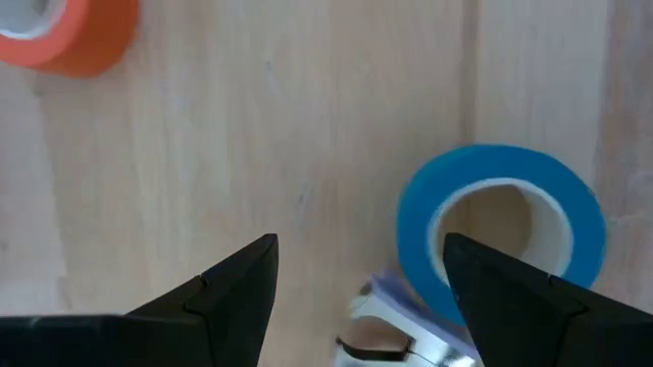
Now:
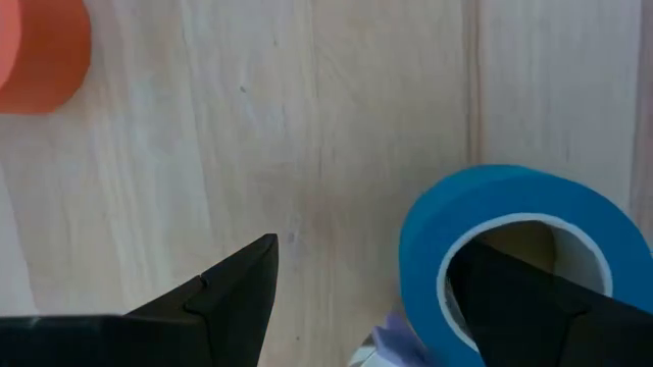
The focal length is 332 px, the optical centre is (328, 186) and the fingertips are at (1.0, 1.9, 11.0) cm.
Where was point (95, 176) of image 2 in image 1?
[129, 137]
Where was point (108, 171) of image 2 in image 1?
[142, 133]
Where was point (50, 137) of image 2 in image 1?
[92, 97]
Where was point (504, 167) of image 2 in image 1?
[490, 146]
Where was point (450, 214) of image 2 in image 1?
[441, 176]
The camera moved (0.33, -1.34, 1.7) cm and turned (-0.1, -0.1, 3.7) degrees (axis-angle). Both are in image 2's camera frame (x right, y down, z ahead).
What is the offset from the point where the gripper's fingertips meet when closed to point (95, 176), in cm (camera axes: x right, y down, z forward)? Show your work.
Match in image 1: (129, 137)
Lens distortion: small
With the camera's turn undone = (129, 137) rotated by (0.1, 0.1, -3.7) degrees = (127, 149)
Disparity in x = 127 − 95 = 32 px
Pixels from centre = 127 − 328 = -201 px
Depth = (focal length × move right − pixels from centre × move ahead) / disparity = (332 × 0.33 − (-201) × 1.7) / 32 = (109.56 − (-341.7)) / 32 = 451.26 / 32 = 14.1 cm
Right of the camera ≈ -10.1 cm
Down from the camera ≈ -0.4 cm
Offset = (right, down, depth) − fingertips = (-10.1, -0.4, 14.1) − (1.0, 1.9, 11.0) = (-11.1, -2.3, 3.1) cm
Between the fingers? no
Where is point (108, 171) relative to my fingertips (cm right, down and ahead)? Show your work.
Match in image 1: (142, 133)
Lens distortion: small
With the camera's turn undone = (142, 133) rotated by (0.1, 0.1, -3.7) degrees = (140, 145)
Disparity in x = 140 − 108 = 32 px
Pixels from centre = 140 − 328 = -188 px
Depth = (focal length × move right − pixels from centre × move ahead) / disparity = (332 × 0.33 − (-188) × 1.7) / 32 = (109.56 − (-319.6)) / 32 = 429.16 / 32 = 13.4 cm
Right of the camera = (x − centre x) × depth / focal length = (108 − 328) × 13.4 / 332 = -8.9 cm
Down from the camera = (y − centre y) × depth / focal length = (171 − 186) × 13.4 / 332 = -0.6 cm
Offset = (right, down, depth) − fingertips = (-8.9, -0.6, 13.4) − (1.0, 1.9, 11.0) = (-9.9, -2.5, 2.4) cm
Between the fingers? no
